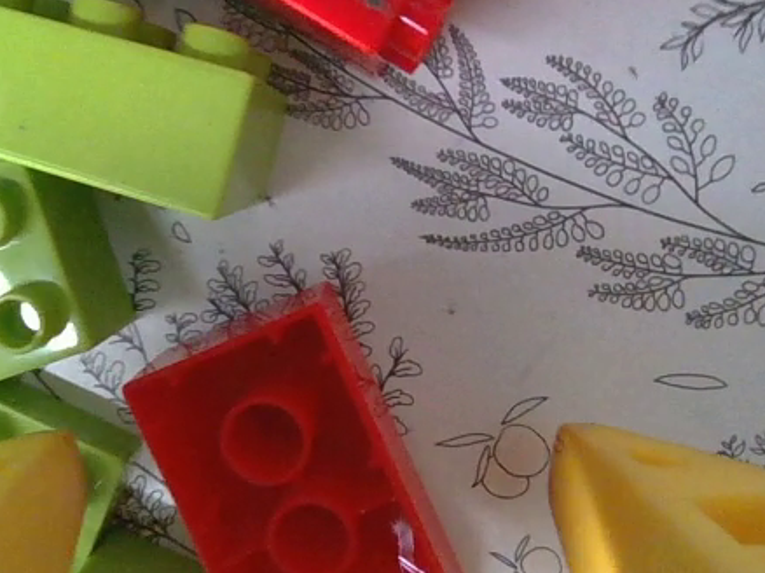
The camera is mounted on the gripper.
From the fingertips, the distance to the upside-down red brick located at column 287, row 484 comes to 0.4 in.
